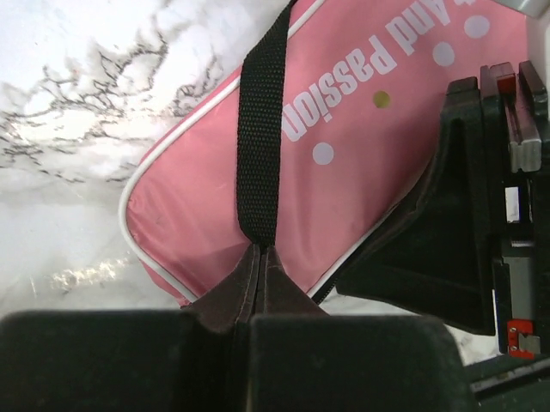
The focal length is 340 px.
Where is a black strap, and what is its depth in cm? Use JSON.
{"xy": [262, 75], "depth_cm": 14.9}
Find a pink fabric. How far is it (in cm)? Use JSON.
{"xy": [182, 215], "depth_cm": 15.4}
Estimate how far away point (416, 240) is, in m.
0.148
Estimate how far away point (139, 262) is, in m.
0.173
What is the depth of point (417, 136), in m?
0.161
